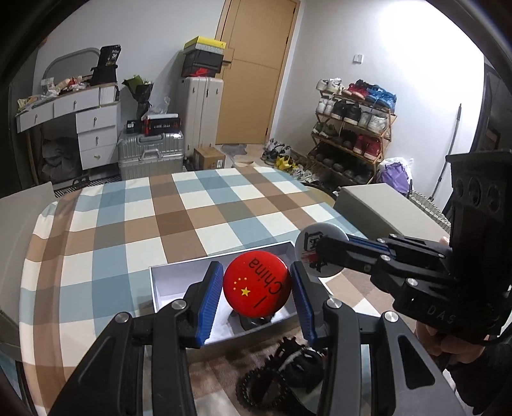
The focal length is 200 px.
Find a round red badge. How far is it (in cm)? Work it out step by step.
Pixel: (257, 284)
Opposite edges: (228, 304), (288, 268)
Span in the image = √((288 - 228)² + (304 - 268)²) = 70 px
Real span ≈ 4.2 cm
Depth = focal length · real span / span in the image = 200 · 4.2 / 70 = 12.0 cm
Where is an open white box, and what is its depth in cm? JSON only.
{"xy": [160, 278], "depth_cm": 19.9}
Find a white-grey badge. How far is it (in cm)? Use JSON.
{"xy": [313, 242], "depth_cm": 14.6}
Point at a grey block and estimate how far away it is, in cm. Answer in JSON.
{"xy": [384, 204], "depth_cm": 48.4}
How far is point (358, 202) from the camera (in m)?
0.472
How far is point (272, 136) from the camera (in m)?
2.416
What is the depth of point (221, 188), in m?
0.473
